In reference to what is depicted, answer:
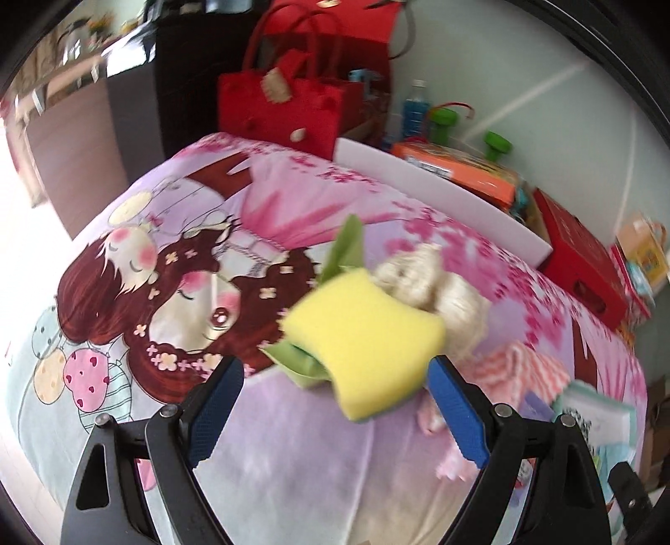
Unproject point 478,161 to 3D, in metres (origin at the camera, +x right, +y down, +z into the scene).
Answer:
(0.292, -0.255, 0.414)

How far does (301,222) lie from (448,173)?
0.276 m

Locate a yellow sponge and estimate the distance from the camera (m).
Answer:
[364, 339], 0.146 m

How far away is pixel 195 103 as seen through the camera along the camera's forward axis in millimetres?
388

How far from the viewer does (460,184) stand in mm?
368

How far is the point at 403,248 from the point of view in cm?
28.9

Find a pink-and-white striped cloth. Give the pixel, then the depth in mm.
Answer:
[524,364], 170 mm

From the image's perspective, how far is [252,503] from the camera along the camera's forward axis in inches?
4.90

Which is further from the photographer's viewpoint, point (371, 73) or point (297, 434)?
point (371, 73)

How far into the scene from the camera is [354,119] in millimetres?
403

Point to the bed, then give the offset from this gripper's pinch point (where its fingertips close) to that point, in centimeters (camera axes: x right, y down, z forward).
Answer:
(175, 260), offset (-15.7, -6.2, 9.0)

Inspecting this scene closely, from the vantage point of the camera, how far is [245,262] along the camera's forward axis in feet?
0.785

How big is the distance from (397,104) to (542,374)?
0.663 meters

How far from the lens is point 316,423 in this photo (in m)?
0.168

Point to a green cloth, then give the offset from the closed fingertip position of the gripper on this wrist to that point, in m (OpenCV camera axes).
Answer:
(343, 247), offset (0.009, -0.070, 0.091)

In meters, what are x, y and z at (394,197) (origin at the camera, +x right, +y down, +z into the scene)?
(0.088, -0.132, 0.351)

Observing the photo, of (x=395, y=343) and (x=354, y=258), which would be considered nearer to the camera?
(x=395, y=343)

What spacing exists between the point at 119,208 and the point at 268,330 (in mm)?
264

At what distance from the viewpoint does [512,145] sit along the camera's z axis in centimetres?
46.3

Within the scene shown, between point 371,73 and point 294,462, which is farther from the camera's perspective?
point 371,73

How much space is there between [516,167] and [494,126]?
123mm
